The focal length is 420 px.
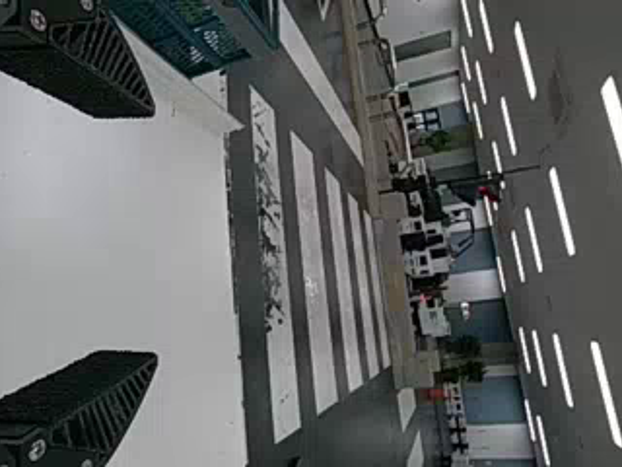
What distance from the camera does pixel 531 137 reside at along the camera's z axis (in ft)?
22.565

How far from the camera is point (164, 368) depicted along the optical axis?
19.51 inches

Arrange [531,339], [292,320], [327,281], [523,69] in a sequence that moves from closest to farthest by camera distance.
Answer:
1. [292,320]
2. [327,281]
3. [523,69]
4. [531,339]

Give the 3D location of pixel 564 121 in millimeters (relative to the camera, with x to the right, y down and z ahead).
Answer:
(3147, -1389, 5206)

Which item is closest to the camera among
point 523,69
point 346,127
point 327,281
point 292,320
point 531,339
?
point 292,320

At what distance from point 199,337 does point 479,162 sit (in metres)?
14.490

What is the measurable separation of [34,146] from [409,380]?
6.564 metres

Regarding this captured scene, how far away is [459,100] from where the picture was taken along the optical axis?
48.667ft

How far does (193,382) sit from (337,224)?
4.030 m

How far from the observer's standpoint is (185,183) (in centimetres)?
60.5

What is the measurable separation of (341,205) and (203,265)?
425.6cm

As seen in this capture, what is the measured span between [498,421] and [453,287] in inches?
166.67

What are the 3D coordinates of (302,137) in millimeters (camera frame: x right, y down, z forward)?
(-80, -869, 3809)

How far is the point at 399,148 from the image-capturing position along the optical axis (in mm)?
10887

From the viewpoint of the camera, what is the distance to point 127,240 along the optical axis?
18.78 inches

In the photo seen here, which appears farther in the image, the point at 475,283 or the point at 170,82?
the point at 475,283

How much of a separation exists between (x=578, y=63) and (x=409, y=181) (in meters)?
4.305

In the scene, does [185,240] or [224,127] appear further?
[224,127]

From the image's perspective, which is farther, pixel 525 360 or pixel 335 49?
pixel 525 360

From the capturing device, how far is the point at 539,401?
10238 mm

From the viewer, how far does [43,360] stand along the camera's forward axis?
0.357 metres

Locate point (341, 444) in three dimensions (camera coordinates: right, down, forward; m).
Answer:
(0.246, 1.727, 3.448)

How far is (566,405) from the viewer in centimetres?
759.5
